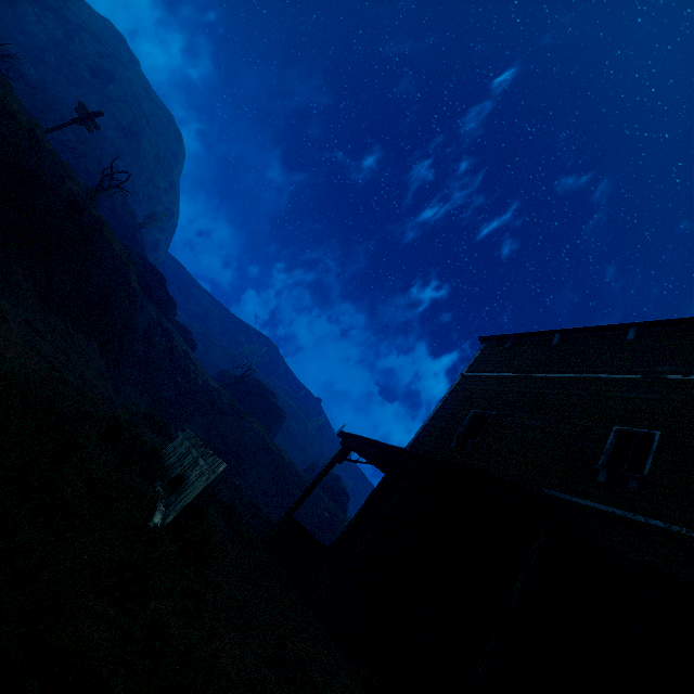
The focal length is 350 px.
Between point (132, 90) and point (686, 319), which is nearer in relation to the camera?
point (686, 319)

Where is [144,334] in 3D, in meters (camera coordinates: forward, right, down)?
(22.58, -13.16, -0.81)

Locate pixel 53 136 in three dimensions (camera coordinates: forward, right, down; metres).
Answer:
(31.95, -27.01, -19.42)

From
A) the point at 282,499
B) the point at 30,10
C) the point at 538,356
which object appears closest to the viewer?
the point at 538,356

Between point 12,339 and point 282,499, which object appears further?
point 282,499

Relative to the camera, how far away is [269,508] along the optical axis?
24.4m

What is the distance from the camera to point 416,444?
39.0 feet

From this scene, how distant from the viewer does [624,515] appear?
668 cm

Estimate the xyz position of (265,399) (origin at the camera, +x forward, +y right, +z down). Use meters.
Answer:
(39.56, -9.33, 6.00)

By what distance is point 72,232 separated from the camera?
1378 centimetres

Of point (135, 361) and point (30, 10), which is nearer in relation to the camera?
point (135, 361)

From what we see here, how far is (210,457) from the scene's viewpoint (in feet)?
18.3

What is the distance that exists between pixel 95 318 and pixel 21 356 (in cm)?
1071

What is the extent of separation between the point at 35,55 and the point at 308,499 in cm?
5605

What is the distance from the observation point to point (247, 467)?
24750 millimetres

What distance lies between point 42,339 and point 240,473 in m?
17.4

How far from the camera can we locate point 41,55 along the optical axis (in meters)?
39.6

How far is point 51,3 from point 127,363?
57348 mm

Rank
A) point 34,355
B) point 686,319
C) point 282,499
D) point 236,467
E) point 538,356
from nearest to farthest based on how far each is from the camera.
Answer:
1. point 34,355
2. point 686,319
3. point 538,356
4. point 236,467
5. point 282,499

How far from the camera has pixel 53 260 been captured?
12625 mm

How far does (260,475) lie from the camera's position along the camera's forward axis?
84.2 feet

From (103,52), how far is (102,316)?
57.1 m

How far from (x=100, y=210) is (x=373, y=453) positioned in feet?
130
